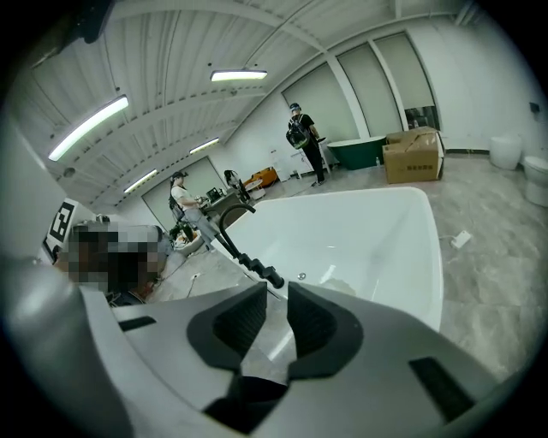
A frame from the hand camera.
Q1. Distance of the spot at 336,115 from the lens? [meters]
A1. 2.46 meters

Q2. Determine whether the spot at 323,180 is positioned farther from the camera than the spot at 252,112.
A2. no

Q3. Which is nearer to us in this shot, the spot at 168,222 or the spot at 181,295?
A3. the spot at 181,295

Q4. Checking: how far is the spot at 253,178 from my camera right now? [meters]
A4. 5.33 meters

Q5. Is the spot at 244,174 more distant from the camera than 8 meters?
A5. no

